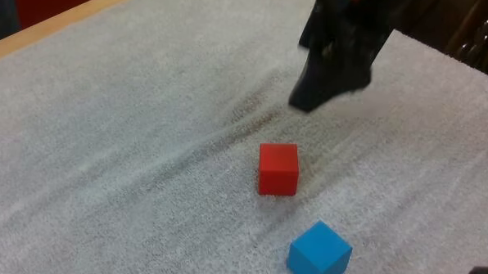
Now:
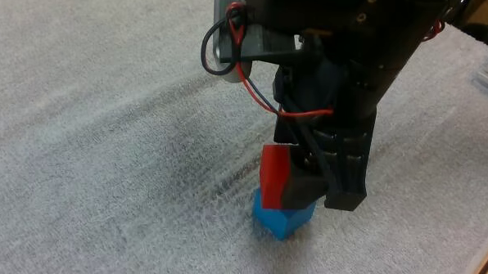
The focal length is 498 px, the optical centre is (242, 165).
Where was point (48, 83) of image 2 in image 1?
[89, 147]
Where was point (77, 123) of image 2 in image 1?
[116, 184]
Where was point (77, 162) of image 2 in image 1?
[117, 222]
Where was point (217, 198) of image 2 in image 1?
[252, 252]
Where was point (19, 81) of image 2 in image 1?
[62, 146]
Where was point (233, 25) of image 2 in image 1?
moved
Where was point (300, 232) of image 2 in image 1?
out of view
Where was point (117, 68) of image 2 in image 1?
[152, 129]
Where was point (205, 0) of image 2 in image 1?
[232, 59]
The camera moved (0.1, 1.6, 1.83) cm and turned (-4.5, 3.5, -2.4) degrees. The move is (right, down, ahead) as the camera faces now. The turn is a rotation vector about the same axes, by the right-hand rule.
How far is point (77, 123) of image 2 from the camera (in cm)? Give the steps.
Match in image 1: (116, 184)
Lens distortion: small
With the camera's turn undone = (116, 184) rotated by (4.5, -3.5, 2.4) degrees = (83, 139)
Shift in y = 139 - 123 = 16 px
Pixels from centre = 139 - 165 = -26 px
Depth = (focal length * move down - pixels from centre * move ahead) / shift = (498 * 1.6 - (-26) * 1.83) / 16 = (796.8 - (-47.58)) / 16 = 844.38 / 16 = 52.8 cm
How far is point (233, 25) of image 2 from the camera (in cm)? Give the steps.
Match in image 1: it moved, so can't triangulate
Estimated depth: about 30.4 cm
